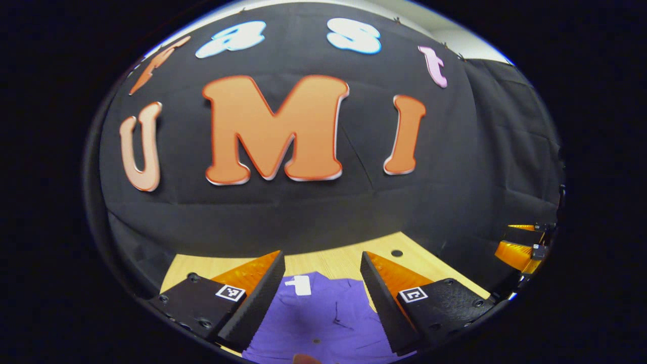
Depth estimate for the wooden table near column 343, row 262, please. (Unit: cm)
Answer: 63.7
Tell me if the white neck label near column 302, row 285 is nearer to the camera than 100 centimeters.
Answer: Yep
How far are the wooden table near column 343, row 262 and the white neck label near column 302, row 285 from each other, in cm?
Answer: 22.7
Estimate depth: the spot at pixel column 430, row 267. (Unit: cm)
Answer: 51.9
